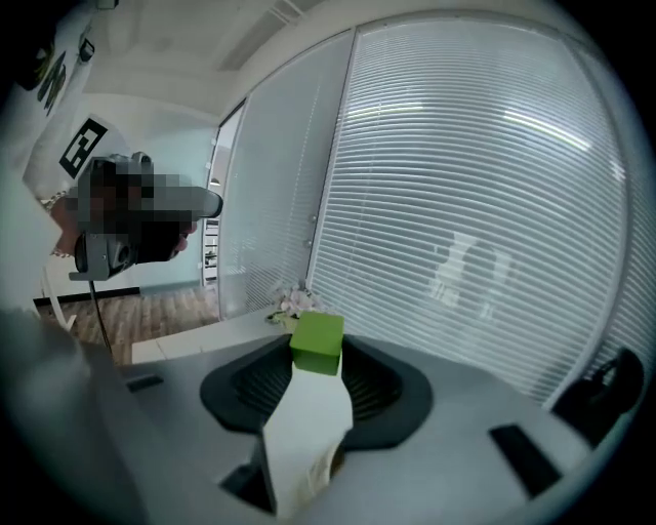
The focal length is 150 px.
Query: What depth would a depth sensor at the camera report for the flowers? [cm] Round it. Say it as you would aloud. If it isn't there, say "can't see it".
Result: Forty-eight centimetres
